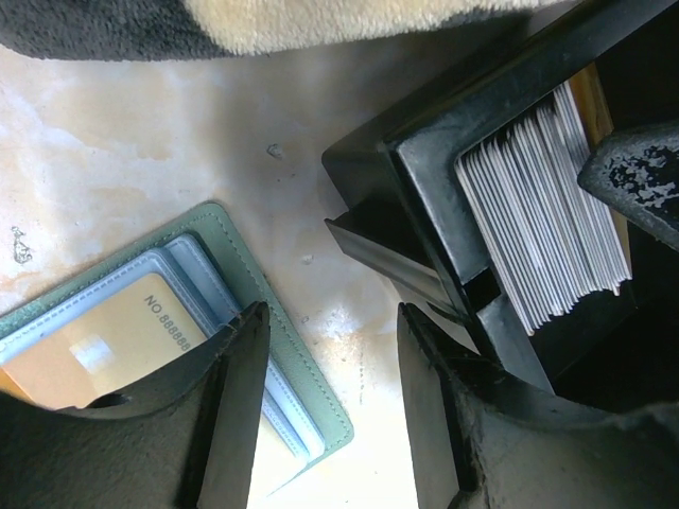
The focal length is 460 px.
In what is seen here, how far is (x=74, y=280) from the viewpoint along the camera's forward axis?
0.132 metres

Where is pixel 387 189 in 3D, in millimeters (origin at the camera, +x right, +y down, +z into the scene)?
(11, -15, 109)

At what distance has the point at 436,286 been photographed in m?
0.105

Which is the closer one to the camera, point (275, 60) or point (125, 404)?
point (125, 404)

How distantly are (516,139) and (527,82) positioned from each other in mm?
19

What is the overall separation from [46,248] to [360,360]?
11.2cm

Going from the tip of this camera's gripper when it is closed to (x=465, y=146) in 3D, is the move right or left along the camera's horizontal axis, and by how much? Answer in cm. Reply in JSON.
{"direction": "right", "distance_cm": 2.7}

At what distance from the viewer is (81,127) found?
127mm

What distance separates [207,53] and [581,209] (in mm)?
98

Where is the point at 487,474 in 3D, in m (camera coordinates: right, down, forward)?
(0.020, 0.030, 0.063)

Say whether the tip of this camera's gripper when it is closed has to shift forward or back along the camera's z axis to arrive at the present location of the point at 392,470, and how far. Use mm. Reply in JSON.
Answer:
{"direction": "forward", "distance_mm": 44}

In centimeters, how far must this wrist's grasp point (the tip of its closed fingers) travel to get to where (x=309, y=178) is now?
4.6

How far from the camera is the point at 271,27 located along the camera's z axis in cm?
8.1

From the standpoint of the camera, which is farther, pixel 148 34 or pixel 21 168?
pixel 21 168

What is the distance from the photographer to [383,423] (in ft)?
0.612

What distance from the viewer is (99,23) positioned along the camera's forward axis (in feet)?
0.256

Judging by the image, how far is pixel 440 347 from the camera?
4.08 inches

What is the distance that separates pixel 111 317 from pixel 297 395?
0.233 feet

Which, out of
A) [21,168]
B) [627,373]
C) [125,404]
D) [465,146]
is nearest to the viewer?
[125,404]

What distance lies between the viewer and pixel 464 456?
0.073 m

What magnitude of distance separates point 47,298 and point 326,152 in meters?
0.094

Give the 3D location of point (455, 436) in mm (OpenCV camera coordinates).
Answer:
(20, 31, 78)

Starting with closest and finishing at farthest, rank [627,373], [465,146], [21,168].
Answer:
[465,146] < [21,168] < [627,373]

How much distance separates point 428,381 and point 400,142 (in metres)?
0.050

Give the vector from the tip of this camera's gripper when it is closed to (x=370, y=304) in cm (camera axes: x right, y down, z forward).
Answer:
(1.4, 0.0, 2.3)

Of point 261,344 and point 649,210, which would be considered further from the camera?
point 261,344

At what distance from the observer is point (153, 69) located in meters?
0.130
